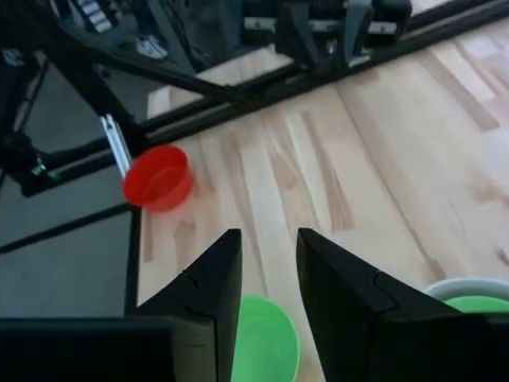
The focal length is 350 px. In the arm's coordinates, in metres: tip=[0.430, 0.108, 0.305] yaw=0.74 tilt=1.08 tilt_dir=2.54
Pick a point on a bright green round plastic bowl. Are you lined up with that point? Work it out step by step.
Bright green round plastic bowl: at (268, 344)
Going straight down, the gripper lands: below the image
Error right in the image ≈ -0.106 m
Error up in the image ≈ 0.052 m
Image right, in the arm's axes = (cos(yaw), sin(yaw)) = (cos(0.74), sin(0.74)) = (0.738, 0.674)
Image up, in the arm's axes = (-sin(yaw), cos(yaw)) = (-0.674, 0.738)
Move = error right × image right + error up × image up = -0.106 × (0.738, 0.674) + 0.052 × (-0.674, 0.738) = (-0.113, -0.033) m
Goal = tip + move = (0.430, 0.108) + (-0.113, -0.033) = (0.317, 0.075) m
Length of the move = √((-0.113)² + (-0.033)²) = 0.118 m
Lined up (within 0.02 m)? 0.118 ≥ 0.02, so no
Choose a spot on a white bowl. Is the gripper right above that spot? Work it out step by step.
White bowl: at (450, 288)
Going straight down, the gripper lands: below the image
Error right in the image ≈ 0.083 m
Error up in the image ≈ 0.067 m
Image right, in the arm's axes = (cos(yaw), sin(yaw)) = (cos(0.74), sin(0.74)) = (0.738, 0.674)
Image up, in the arm's axes = (-sin(yaw), cos(yaw)) = (-0.674, 0.738)
Move = error right × image right + error up × image up = 0.083 × (0.738, 0.674) + 0.067 × (-0.674, 0.738) = (0.016, 0.105) m
Goal = tip + move = (0.430, 0.108) + (0.016, 0.105) = (0.446, 0.213) m
Length of the move = √(0.016² + 0.105²) = 0.106 m
Lined up (within 0.02 m)? 0.106 ≥ 0.02, so no
